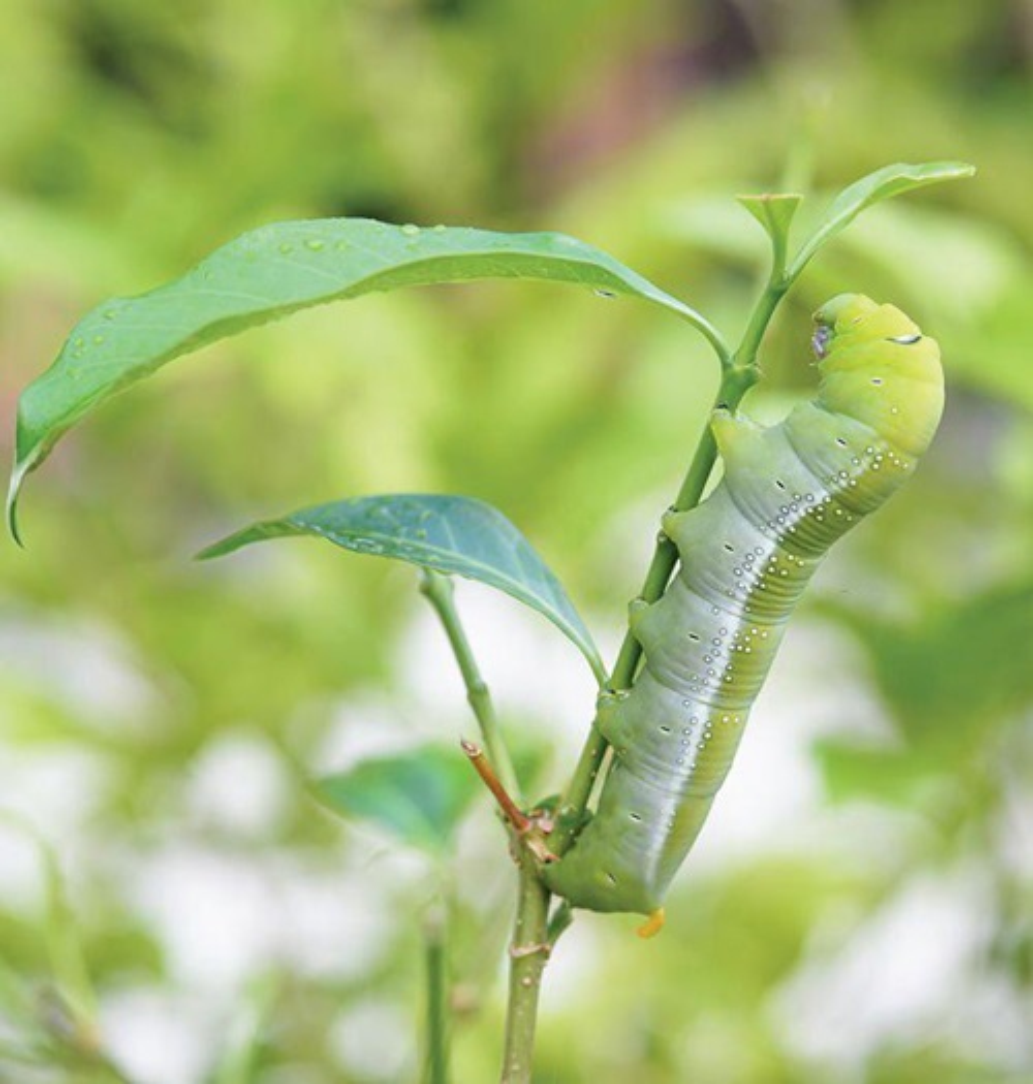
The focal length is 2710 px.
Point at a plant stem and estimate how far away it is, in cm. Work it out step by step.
Location: (596, 744)
Endpoints: (503, 1078), (775, 248)
Span in pixels = √((775 - 503)² + (1078 - 248)²) = 873 px
Actual span ≈ 8.7 cm
Distance = focal length · actual span / span in pixels = 2710 · 8.7 / 873 = 27.0 cm
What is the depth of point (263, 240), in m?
0.269
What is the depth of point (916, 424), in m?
0.295
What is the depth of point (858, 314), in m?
0.298
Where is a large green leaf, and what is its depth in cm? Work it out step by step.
Location: (436, 548)
Endpoints: (230, 535), (589, 634)
Span in pixels = √((589 - 230)² + (634 - 535)²) = 372 px
Actual span ≈ 4.2 cm
Distance = focal length · actual span / span in pixels = 2710 · 4.2 / 372 = 30.6 cm
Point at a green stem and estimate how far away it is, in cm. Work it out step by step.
Location: (666, 550)
Endpoints: (554, 851), (781, 252)
Span in pixels = √((781 - 554)² + (851 - 252)²) = 641 px
Actual span ≈ 6.5 cm
Distance = focal length · actual span / span in pixels = 2710 · 6.5 / 641 = 27.5 cm
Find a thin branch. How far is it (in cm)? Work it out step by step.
Location: (472, 676)
Endpoints: (428, 568), (519, 802)
Span in pixels = √((519 - 428)² + (802 - 568)²) = 251 px
Actual span ≈ 2.6 cm
Distance = focal length · actual span / span in pixels = 2710 · 2.6 / 251 = 28.1 cm
